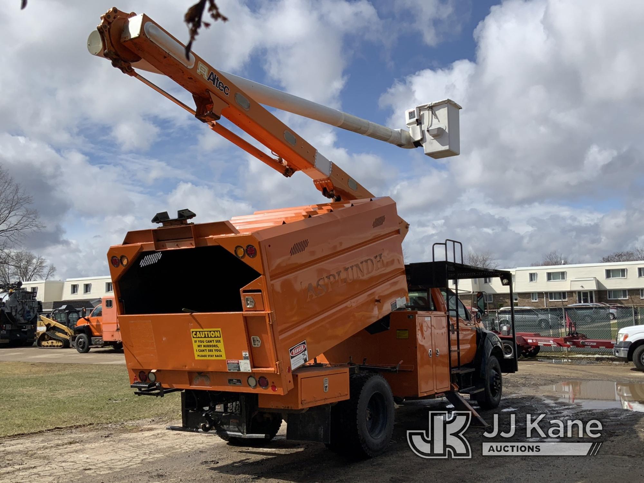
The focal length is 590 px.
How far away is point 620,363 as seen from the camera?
1925cm

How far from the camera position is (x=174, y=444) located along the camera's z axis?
8188 mm

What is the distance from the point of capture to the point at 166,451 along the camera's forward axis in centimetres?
775

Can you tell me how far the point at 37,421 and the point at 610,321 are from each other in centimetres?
1907

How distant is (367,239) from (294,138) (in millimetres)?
1678

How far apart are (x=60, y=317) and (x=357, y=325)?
2899cm

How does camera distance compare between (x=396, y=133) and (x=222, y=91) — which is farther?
(x=396, y=133)

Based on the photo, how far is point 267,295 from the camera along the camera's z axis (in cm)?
585

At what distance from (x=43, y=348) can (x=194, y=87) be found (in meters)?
29.6

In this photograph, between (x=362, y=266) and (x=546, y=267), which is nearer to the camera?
(x=362, y=266)

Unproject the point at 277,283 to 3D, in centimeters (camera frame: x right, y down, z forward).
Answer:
(-46, 43, 599)

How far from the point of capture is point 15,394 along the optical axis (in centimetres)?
1305

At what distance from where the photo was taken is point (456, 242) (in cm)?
932

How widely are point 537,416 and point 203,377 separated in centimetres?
625

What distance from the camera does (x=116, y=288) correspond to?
22.5 feet

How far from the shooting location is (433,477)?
20.6 ft

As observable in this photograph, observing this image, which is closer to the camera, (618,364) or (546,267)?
(618,364)

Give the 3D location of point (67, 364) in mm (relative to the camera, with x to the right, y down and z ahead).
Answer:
(-9065, 4381, 20859)

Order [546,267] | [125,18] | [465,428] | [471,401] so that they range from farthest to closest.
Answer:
1. [546,267]
2. [471,401]
3. [465,428]
4. [125,18]

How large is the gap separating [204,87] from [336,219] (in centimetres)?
213

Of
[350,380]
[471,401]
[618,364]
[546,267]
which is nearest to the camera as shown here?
[350,380]

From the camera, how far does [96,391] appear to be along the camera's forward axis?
13578 millimetres

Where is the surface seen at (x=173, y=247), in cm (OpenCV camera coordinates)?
(-162, 6, 641)
